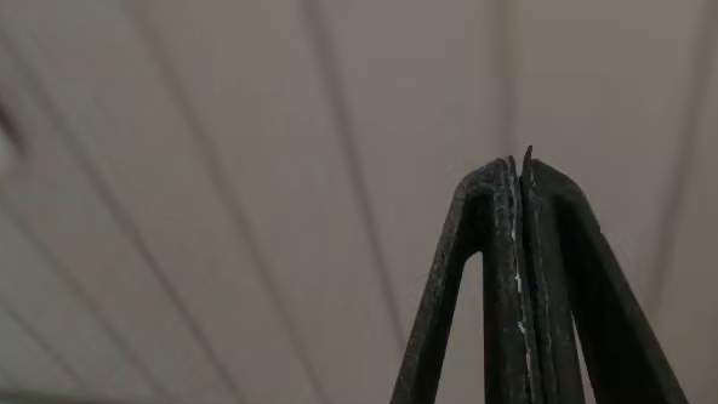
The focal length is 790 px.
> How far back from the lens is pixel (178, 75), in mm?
591 mm
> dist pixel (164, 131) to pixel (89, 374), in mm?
548 mm
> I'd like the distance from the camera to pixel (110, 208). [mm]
746 mm
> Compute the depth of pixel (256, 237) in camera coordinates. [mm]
730 mm
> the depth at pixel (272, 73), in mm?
567 mm
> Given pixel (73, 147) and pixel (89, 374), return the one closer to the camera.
Pixel (73, 147)
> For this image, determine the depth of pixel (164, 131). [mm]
644 mm
